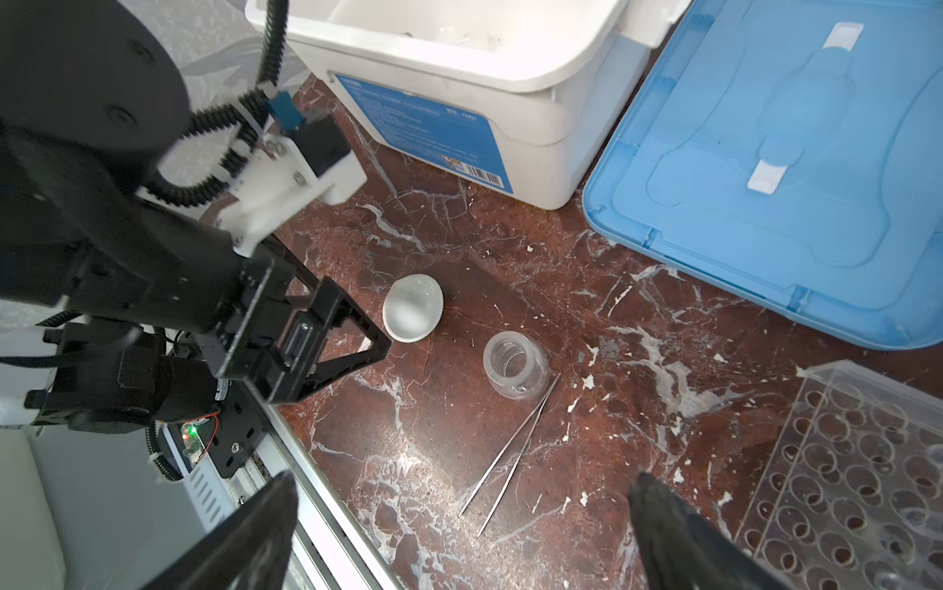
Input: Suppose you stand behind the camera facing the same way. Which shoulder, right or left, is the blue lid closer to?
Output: Right.
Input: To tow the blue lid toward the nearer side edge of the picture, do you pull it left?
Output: No.
